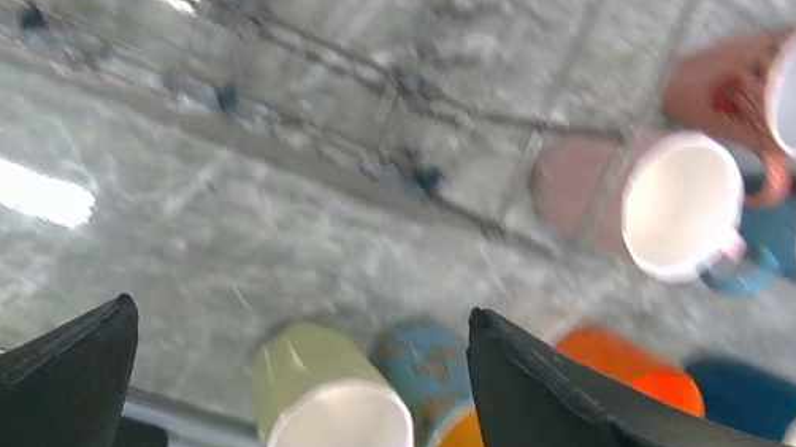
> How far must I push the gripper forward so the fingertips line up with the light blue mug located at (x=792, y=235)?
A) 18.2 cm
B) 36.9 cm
A) 18.2 cm
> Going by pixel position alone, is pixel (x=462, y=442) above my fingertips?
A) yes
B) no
B) no
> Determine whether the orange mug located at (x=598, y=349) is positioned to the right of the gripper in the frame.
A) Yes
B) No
A) Yes
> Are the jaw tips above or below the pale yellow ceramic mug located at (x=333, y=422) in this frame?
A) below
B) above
B) above
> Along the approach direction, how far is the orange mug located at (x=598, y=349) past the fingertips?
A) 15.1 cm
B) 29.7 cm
A) 15.1 cm
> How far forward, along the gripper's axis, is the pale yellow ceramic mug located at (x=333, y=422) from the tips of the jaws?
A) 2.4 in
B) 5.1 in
A) 2.4 in
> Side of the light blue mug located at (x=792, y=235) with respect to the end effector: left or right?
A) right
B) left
A) right
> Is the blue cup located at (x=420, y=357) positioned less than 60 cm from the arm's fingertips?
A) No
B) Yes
B) Yes
